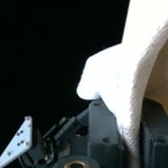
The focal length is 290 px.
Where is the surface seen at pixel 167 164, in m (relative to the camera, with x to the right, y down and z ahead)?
(0.022, 0.022, 0.076)

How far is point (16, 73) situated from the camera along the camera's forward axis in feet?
4.121

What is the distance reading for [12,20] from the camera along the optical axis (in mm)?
1218

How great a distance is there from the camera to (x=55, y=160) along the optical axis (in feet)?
1.500

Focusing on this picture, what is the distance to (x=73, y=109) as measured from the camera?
139.2 centimetres

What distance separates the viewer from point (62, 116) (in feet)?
4.510

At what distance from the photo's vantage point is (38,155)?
0.436 meters

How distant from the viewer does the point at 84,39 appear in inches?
53.65

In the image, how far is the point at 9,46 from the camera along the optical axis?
123.0cm

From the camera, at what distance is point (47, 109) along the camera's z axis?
1.342 metres

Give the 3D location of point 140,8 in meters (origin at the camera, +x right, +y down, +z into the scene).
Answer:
(0.118, -0.155, 0.611)

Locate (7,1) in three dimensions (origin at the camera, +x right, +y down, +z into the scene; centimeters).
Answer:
(-30.3, -32.5, 119.9)
